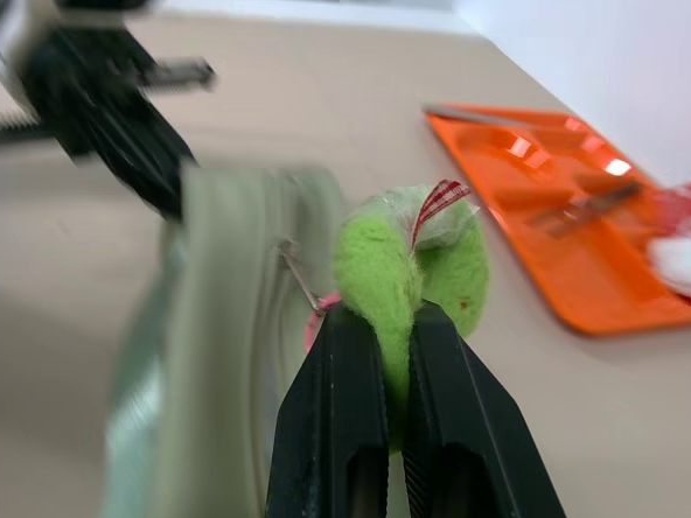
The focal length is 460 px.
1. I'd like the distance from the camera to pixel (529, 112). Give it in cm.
62.9
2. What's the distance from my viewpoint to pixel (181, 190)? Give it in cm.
20.1
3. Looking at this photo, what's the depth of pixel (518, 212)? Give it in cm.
47.2
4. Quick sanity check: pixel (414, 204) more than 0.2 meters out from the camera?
No
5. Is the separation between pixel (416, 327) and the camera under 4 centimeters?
No
